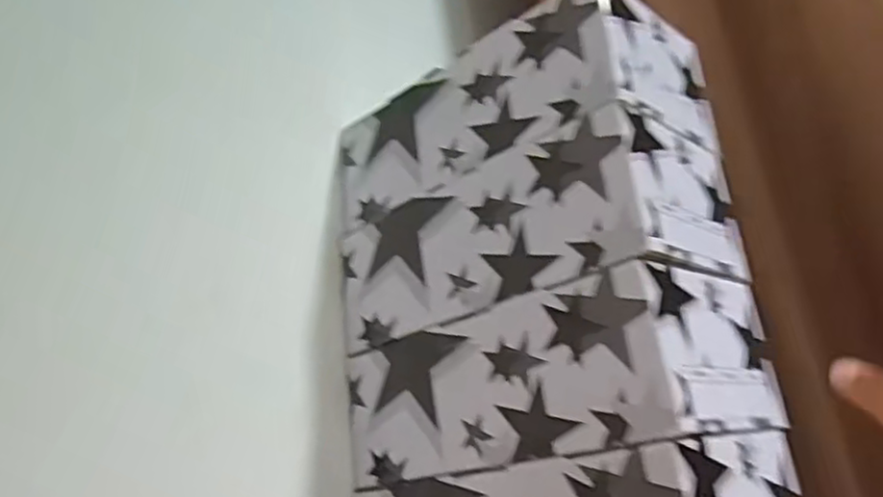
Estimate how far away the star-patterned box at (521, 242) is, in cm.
55.9
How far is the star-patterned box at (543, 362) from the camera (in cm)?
53.0
